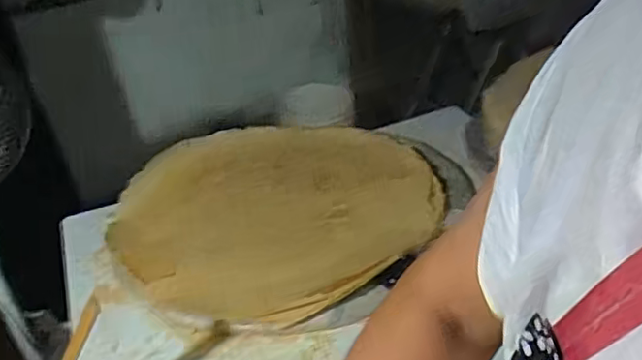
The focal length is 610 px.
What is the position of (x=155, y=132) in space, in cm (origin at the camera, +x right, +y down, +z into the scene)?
(-70.6, -20.5, 260.1)

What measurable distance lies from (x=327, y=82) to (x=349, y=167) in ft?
4.51

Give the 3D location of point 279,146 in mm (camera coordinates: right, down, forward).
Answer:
(-89, -72, 1316)

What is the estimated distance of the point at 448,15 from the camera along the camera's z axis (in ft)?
7.88

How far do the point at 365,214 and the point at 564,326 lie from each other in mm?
859

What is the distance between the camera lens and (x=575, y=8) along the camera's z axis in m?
2.59

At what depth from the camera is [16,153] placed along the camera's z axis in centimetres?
114.3

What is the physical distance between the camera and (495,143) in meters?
1.22

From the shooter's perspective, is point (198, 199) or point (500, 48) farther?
point (500, 48)

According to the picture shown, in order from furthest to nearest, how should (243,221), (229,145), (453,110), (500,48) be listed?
(500,48) > (453,110) > (229,145) > (243,221)

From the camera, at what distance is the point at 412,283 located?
1.352 ft

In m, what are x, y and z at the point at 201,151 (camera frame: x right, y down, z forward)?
(-0.251, -0.060, 1.277)

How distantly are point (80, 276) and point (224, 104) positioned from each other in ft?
5.12

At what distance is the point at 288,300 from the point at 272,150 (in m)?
0.43

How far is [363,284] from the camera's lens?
0.94 m

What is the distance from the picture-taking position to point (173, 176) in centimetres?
120.4

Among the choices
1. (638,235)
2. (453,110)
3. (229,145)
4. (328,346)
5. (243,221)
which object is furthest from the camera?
(453,110)

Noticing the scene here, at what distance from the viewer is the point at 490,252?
1.080ft

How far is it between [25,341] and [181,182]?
560 millimetres

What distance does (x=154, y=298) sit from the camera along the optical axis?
0.97m

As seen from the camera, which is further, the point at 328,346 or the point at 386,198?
the point at 386,198

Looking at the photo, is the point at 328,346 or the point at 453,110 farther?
the point at 453,110

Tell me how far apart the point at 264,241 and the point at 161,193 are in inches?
9.57
